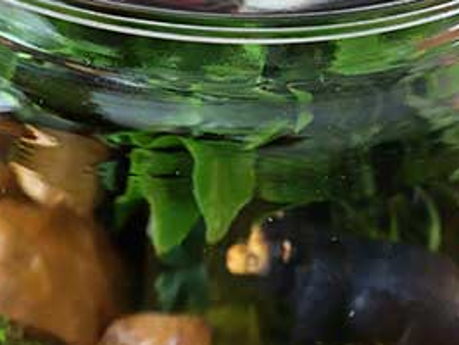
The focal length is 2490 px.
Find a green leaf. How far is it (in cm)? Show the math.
Position in the image: (221, 183)
Edge pixels: (221, 142), (221, 238)
Apparent span = 238 - 142 = 96 px
Real span ≈ 2.3 cm
Distance = focal length × real span / apparent span = 2490 × 2.3 / 96 = 59.7 cm
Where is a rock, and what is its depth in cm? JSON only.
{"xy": [47, 271], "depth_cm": 60.5}
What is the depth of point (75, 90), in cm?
58.3
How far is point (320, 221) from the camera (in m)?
0.599
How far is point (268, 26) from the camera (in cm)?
55.2
